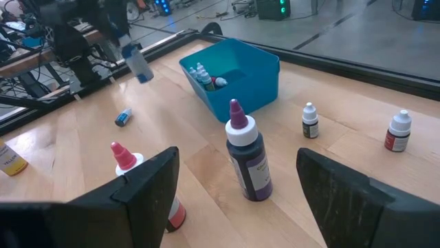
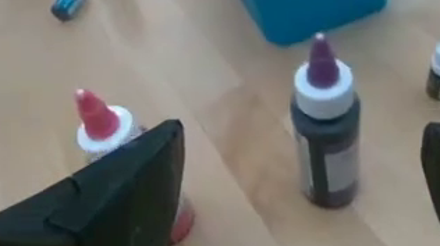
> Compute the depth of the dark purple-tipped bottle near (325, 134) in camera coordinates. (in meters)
0.214m
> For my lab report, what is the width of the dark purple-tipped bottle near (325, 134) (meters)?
0.033m
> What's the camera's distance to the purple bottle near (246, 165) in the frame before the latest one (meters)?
0.202m
